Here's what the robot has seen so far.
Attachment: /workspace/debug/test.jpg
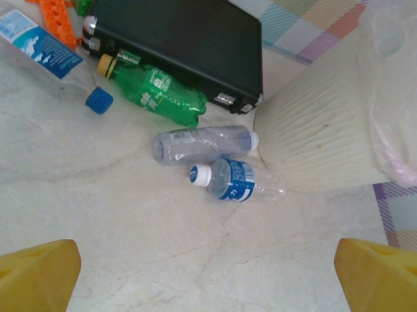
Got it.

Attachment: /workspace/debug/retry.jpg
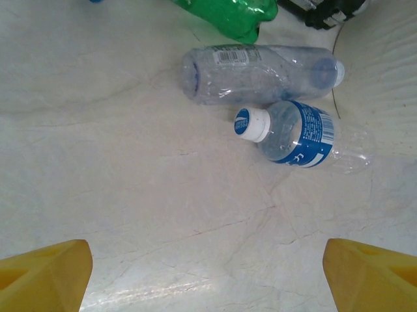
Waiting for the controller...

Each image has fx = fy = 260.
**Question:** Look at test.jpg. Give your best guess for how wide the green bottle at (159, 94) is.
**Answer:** Roughly 5.6 centimeters.

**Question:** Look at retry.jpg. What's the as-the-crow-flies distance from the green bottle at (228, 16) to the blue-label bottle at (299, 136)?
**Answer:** Roughly 12.3 centimeters.

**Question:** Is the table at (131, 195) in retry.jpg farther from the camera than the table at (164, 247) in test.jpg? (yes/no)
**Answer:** No.

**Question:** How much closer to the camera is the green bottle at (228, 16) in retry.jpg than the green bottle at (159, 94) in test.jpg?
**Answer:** 13.4 centimeters.

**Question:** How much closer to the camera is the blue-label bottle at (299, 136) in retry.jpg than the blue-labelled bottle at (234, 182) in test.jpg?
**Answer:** 13.8 centimeters.

